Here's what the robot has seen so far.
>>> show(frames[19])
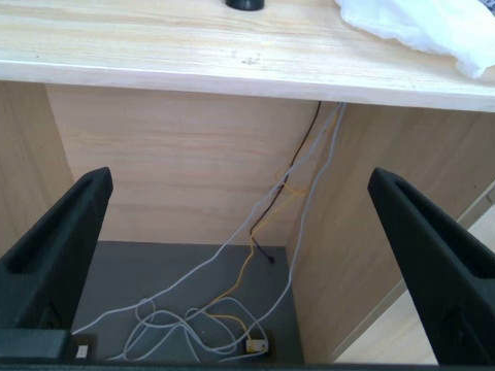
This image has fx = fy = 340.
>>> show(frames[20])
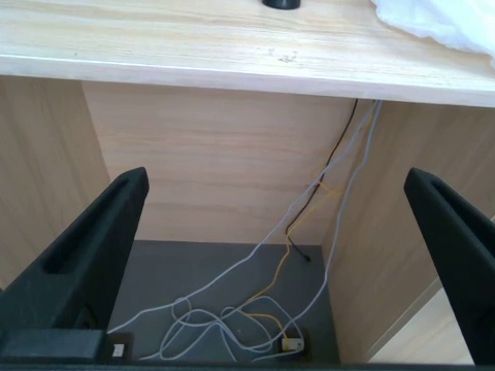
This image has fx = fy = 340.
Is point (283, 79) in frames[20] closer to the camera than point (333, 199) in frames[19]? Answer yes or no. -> yes
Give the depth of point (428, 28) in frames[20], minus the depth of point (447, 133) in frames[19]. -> -0.175 m
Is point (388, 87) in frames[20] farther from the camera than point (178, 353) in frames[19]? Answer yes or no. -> no
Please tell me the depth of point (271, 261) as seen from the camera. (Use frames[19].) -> 1.259 m
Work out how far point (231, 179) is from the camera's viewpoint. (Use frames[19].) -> 1.051 m
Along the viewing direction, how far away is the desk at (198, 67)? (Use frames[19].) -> 0.288 m
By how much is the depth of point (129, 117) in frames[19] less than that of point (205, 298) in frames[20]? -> 0.272 m
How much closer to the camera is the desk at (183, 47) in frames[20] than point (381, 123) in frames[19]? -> 0.400 m
